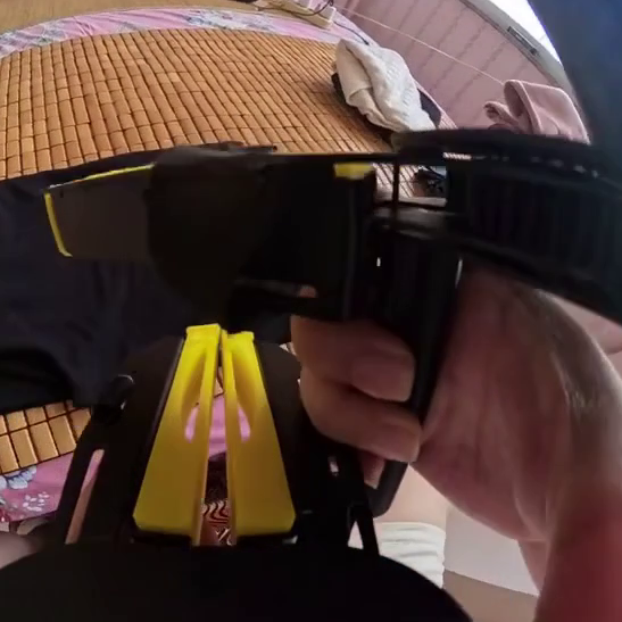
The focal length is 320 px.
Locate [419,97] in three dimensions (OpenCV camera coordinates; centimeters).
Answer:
(30.3, -52.8, 70.4)

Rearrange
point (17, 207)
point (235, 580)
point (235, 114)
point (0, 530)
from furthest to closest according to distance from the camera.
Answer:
point (235, 114) → point (17, 207) → point (0, 530) → point (235, 580)

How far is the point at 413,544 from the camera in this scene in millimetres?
258

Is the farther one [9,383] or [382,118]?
[382,118]

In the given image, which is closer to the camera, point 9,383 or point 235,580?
point 235,580

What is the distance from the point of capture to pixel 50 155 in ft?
1.073

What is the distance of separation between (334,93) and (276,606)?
0.835 meters

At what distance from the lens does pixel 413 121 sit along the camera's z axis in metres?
0.635

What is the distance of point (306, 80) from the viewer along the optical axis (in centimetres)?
64.0

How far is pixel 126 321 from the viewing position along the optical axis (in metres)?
0.288

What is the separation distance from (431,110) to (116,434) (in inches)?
37.54

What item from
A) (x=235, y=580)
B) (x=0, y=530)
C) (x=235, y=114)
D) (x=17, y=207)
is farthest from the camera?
(x=235, y=114)

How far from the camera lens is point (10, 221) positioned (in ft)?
0.824

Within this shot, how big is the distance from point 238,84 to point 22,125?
41.0cm

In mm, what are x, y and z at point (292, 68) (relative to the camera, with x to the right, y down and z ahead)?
(-7, -570, 641)

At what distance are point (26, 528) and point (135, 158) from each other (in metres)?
0.482

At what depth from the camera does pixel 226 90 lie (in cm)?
51.7

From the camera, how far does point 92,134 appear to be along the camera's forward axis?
368 millimetres

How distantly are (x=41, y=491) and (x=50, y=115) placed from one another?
55.5cm

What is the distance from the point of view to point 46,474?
0.216m

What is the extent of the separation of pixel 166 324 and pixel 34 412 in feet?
0.559

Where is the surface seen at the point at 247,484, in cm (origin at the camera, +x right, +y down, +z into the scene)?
(-1.3, 3.9, 6.5)

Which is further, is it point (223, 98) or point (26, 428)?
point (223, 98)
